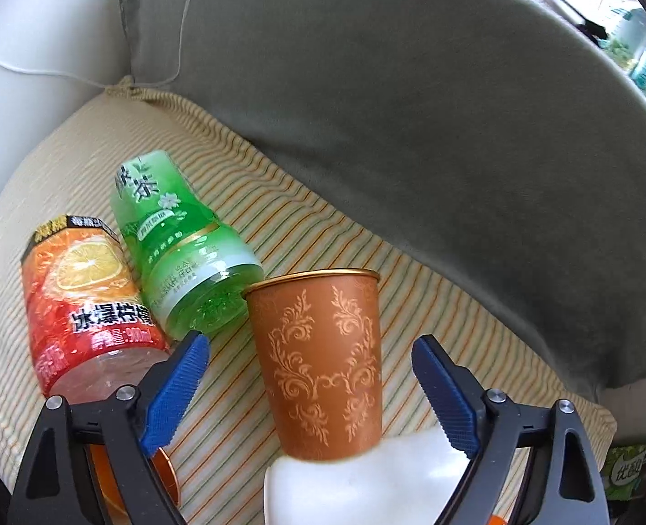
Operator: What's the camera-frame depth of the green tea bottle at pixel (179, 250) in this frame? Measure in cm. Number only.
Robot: 11.5
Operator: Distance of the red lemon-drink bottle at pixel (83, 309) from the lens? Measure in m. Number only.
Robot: 0.089
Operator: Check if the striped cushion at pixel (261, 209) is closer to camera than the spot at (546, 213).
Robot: No
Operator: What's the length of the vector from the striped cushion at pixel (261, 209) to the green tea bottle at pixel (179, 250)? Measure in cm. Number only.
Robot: 9.9
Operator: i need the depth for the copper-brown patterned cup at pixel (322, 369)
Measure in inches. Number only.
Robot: 4.1
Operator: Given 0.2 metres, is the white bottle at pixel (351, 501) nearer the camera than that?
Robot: Yes
